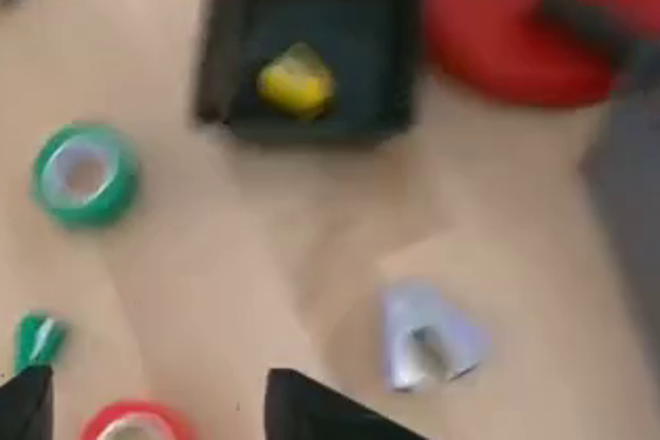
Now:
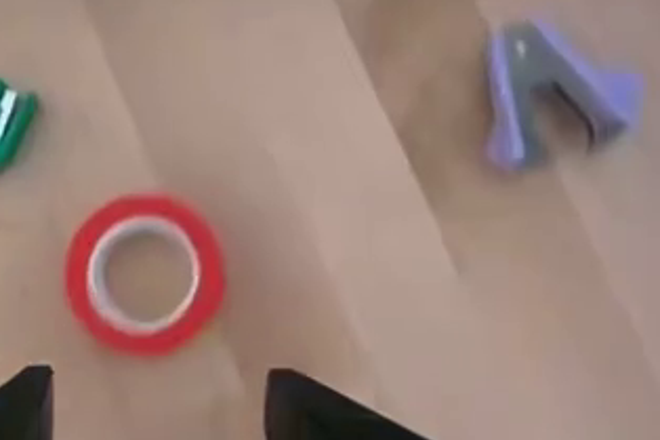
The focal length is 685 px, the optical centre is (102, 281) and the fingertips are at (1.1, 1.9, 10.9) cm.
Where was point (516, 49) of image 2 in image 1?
[403, 302]
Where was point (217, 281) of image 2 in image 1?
out of view
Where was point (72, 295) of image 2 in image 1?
out of view
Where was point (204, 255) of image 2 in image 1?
out of view
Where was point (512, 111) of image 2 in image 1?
[396, 349]
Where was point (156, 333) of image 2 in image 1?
out of view
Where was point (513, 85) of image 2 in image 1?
[398, 330]
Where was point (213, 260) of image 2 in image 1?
out of view
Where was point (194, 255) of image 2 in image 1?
out of view
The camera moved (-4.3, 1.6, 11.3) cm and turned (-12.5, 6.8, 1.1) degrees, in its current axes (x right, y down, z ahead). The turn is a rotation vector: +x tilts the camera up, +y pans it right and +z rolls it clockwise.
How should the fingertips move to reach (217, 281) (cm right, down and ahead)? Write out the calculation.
Same point in image 1: out of view, so can't triangulate
Depth by eye ≈ 26.3 cm
Right of the camera = (x − centre x) × depth ÷ focal length = (217 − 102) × 26.3 ÷ 685 = 4.4 cm
Down from the camera = (y − centre y) × depth ÷ focal length = (281 − 281) × 26.3 ÷ 685 = 0.0 cm
Offset = (right, down, depth) − fingertips = (4.4, 0.0, 26.3) − (1.1, 1.9, 10.9) = (3.3, -1.9, 15.4) cm
Between the fingers? no
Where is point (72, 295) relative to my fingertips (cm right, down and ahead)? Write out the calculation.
Same point in image 1: out of view, so can't triangulate
Depth by eye ≈ 27.0 cm
Right of the camera = (x − centre x) × depth ÷ focal length = (72 − 102) × 27.0 ÷ 685 = -1.2 cm
Down from the camera = (y − centre y) × depth ÷ focal length = (295 − 281) × 27.0 ÷ 685 = 0.6 cm
Offset = (right, down, depth) − fingertips = (-1.2, 0.6, 27.0) − (1.1, 1.9, 10.9) = (-2.3, -1.3, 16.1) cm
Between the fingers? no
